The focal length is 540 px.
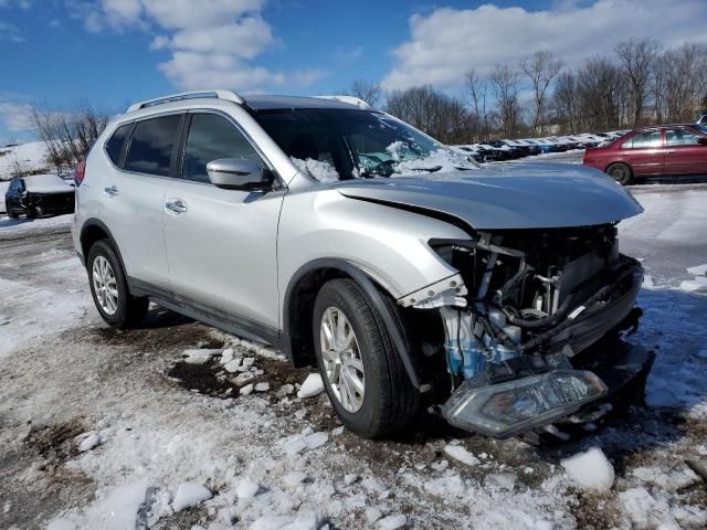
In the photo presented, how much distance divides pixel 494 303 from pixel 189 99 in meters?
2.78

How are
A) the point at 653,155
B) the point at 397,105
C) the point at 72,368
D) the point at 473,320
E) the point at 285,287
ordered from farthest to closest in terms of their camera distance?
1. the point at 397,105
2. the point at 653,155
3. the point at 72,368
4. the point at 285,287
5. the point at 473,320

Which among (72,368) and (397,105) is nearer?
(72,368)

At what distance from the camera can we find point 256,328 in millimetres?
3229

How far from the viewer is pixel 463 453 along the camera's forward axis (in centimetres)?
257

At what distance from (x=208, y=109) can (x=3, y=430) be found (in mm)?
2322

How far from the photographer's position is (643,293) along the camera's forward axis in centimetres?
474

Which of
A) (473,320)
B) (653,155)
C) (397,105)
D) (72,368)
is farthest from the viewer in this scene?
(397,105)

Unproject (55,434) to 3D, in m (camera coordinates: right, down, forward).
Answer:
(-1.70, 0.97, 3.07)

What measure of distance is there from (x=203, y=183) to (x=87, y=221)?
1889 mm

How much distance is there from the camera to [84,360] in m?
4.22

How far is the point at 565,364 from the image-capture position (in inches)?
90.1

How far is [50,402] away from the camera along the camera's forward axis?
138 inches

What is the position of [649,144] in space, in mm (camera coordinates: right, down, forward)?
(7611, -3116, 13883)

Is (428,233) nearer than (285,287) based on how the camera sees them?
Yes

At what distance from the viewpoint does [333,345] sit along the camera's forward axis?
2771 millimetres

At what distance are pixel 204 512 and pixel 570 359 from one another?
176 cm

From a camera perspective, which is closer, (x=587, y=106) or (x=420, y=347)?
(x=420, y=347)

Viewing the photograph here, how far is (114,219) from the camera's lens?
4.37 metres

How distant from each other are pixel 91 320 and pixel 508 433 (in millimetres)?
4499

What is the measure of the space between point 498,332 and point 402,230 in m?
0.59

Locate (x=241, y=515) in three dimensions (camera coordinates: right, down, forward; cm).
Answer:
(-47, 104, 224)

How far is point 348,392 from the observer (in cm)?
274
